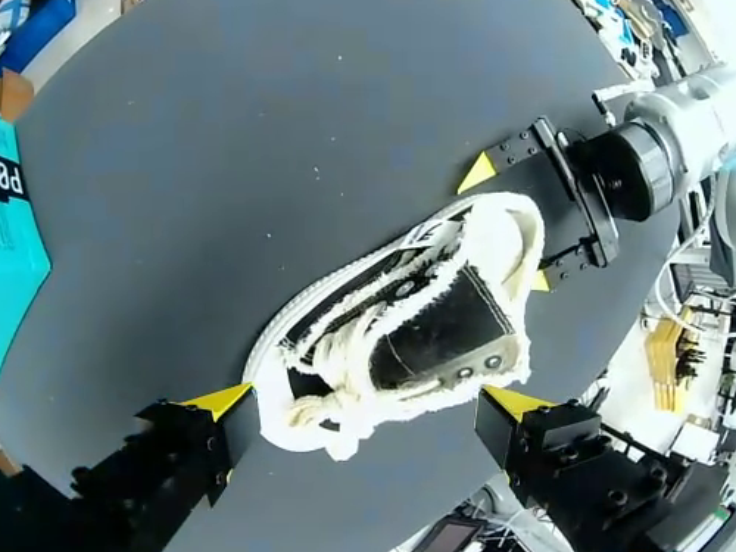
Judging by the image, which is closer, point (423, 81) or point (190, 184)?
point (190, 184)

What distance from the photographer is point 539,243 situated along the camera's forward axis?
0.708ft

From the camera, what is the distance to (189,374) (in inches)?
8.35

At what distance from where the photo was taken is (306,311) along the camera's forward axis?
0.19 m

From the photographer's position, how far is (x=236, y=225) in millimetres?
216

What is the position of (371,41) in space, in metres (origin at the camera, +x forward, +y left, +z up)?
(0.228, -0.003, 0.216)

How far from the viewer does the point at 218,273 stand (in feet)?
0.70

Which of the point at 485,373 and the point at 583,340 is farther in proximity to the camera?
the point at 583,340

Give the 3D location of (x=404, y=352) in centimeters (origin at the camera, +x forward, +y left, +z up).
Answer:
(16.2, -1.9, -4.1)

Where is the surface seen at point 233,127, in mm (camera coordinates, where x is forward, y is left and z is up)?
(210, 107, 118)

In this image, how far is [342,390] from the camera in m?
0.16

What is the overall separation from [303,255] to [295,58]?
0.17m

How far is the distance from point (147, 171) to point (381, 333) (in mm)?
223

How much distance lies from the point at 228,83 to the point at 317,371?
0.778 ft

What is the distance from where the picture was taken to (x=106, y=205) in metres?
0.19

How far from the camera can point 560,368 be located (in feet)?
0.94

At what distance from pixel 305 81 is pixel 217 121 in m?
0.08

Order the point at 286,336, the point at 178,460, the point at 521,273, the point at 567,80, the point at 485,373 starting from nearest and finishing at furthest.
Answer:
the point at 178,460 < the point at 485,373 < the point at 286,336 < the point at 521,273 < the point at 567,80

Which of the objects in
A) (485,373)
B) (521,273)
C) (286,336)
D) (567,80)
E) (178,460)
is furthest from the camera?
(567,80)

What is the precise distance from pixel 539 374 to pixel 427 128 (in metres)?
0.27

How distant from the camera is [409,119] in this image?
9.38 inches

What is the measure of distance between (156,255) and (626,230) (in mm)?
520

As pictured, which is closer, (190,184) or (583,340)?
(190,184)
